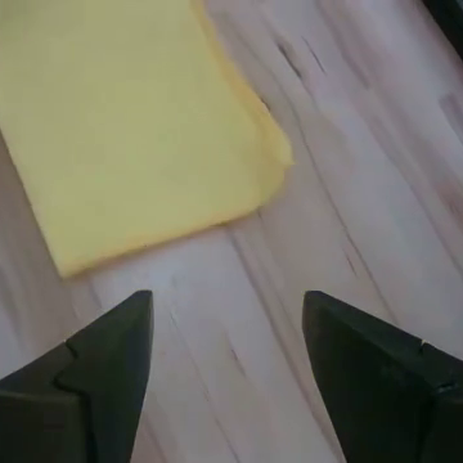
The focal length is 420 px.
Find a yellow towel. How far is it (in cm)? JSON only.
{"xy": [145, 140], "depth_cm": 23.7}
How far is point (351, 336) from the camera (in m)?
0.079
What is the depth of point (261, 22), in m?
0.286
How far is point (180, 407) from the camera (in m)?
0.199
